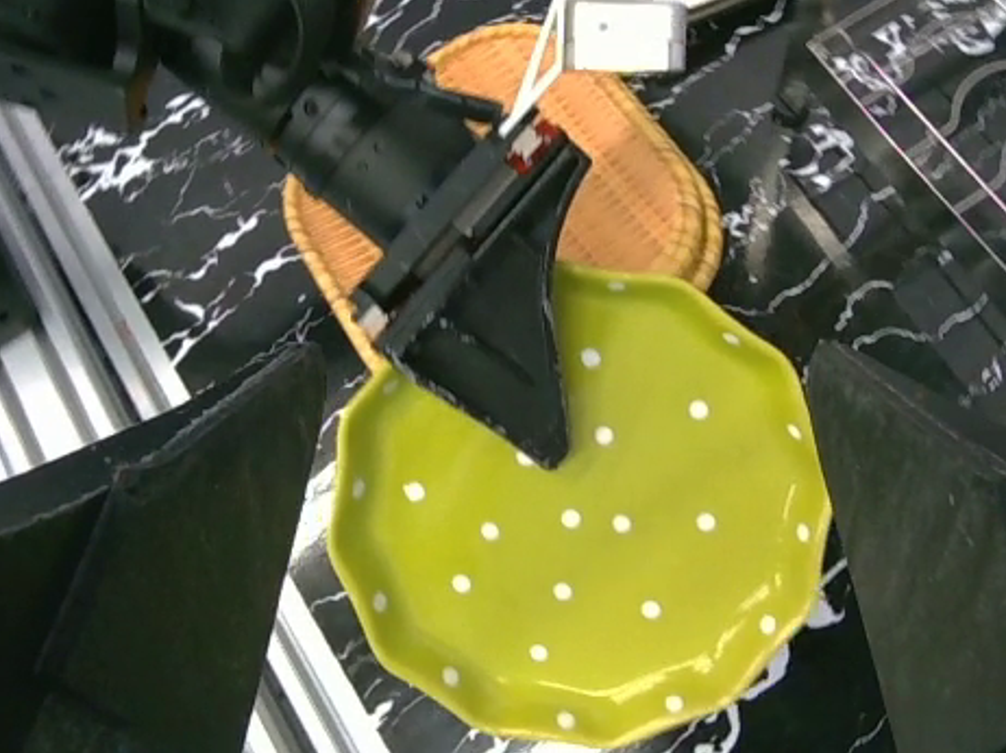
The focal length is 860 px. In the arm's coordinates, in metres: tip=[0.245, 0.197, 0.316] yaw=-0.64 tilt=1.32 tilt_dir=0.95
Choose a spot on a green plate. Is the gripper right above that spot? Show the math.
Green plate: at (597, 601)
Spot straight below the gripper: (626, 533)
Offset right in the picture ≈ -0.013 m
Offset up in the picture ≈ -0.025 m
Picture right, in the arm's axes = (cos(yaw), sin(yaw)) = (cos(-0.64), sin(-0.64)) = (0.802, -0.597)
Picture up, in the arm's axes = (-sin(yaw), cos(yaw)) = (0.597, 0.802)
Move = offset right · picture right + offset up · picture up = -0.013 · (0.802, -0.597) + (-0.025) · (0.597, 0.802) = (-0.025, -0.012) m
New position = tip + move = (0.245, 0.197) + (-0.025, -0.012) = (0.220, 0.185) m
Length of the move = √((-0.025)² + (-0.012)²) = 0.028 m
Lined up (within 0.02 m)? 0.028 ≥ 0.02, so no
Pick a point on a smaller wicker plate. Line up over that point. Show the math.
Smaller wicker plate: at (645, 216)
Spot straight below the gripper: (626, 533)
Offset right in the picture ≈ 0.014 m
Offset up in the picture ≈ 0.174 m
Picture right, in the arm's axes = (cos(yaw), sin(yaw)) = (cos(-0.64), sin(-0.64)) = (0.802, -0.597)
Picture up, in the arm's axes = (-sin(yaw), cos(yaw)) = (0.597, 0.802)
Move = offset right · picture right + offset up · picture up = 0.014 · (0.802, -0.597) + 0.174 · (0.597, 0.802) = (0.115, 0.131) m
New position = tip + move = (0.245, 0.197) + (0.115, 0.131) = (0.360, 0.328) m
Length of the move = √(0.115² + 0.131²) = 0.174 m
Lined up to begin with (within 0.02 m)? 0.174 ≥ 0.02, so no
